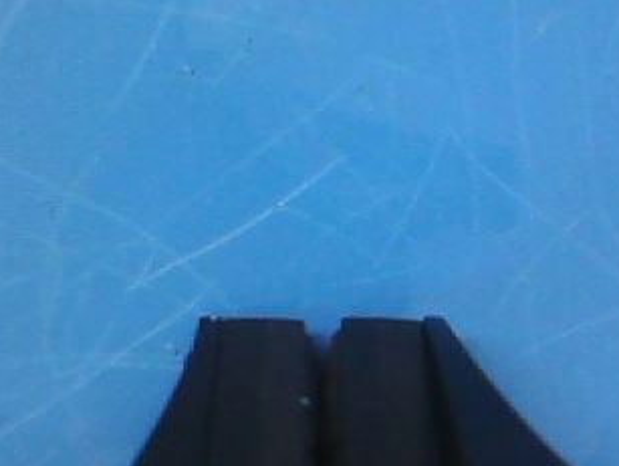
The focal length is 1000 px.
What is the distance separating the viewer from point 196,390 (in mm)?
100

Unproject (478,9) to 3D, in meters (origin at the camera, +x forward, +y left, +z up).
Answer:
(0.108, -0.019, 0.025)

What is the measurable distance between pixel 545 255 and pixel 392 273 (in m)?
0.019

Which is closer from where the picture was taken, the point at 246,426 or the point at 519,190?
the point at 246,426

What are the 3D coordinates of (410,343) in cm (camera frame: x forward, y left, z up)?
(10.8, -1.1, -1.2)

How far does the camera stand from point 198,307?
4.66 inches

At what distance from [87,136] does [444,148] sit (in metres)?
0.040

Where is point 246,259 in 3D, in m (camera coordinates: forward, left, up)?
(0.117, 0.007, -0.003)

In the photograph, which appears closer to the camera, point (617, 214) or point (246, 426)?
point (246, 426)

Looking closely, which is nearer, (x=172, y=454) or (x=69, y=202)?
(x=172, y=454)

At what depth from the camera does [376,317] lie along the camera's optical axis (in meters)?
0.117

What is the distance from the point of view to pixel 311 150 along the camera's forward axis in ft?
0.372

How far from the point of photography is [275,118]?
4.39 inches

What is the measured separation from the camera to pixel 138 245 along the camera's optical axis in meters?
0.116

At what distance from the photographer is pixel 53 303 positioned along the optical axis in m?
0.118

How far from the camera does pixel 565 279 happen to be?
0.401ft

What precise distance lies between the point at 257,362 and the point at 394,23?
0.039 m

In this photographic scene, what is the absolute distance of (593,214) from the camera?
118mm

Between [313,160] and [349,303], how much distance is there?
1.8 cm

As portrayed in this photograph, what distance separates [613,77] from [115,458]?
2.96 inches

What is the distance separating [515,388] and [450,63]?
0.139ft
